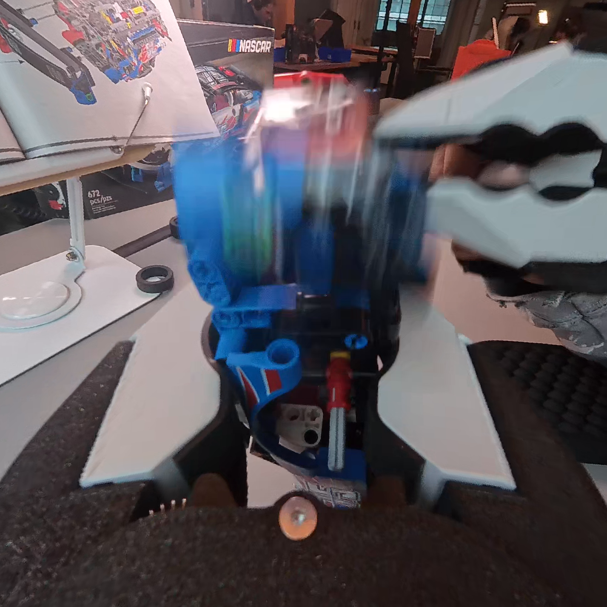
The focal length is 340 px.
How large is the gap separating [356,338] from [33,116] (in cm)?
32.7

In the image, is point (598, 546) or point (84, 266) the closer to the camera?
point (598, 546)

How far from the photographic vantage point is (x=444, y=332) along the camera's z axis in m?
0.10

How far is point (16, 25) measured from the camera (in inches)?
10.16

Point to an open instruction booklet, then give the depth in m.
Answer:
[66,35], 0.287 m

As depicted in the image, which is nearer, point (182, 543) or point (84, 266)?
point (182, 543)

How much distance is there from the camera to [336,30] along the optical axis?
3299 millimetres

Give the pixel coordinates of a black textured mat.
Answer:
[570,397]

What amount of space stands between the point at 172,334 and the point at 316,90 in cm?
8.0

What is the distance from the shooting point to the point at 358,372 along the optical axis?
0.295 ft

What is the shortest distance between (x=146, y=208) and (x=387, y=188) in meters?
0.61

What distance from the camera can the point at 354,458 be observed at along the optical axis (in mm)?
96

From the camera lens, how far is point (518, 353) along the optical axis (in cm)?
35.6

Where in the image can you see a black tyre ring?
(154, 279)

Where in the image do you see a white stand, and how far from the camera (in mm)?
[9,331], 349 mm

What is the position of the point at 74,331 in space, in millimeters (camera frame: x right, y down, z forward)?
(-234, 29, 355)

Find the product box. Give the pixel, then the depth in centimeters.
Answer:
[234,66], 58.2 centimeters

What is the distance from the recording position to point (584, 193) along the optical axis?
0.371ft

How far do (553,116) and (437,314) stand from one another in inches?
2.68

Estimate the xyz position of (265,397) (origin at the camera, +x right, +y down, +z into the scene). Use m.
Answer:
(-0.009, 0.023, 0.083)

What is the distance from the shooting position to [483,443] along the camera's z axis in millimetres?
67

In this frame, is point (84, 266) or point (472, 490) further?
point (84, 266)
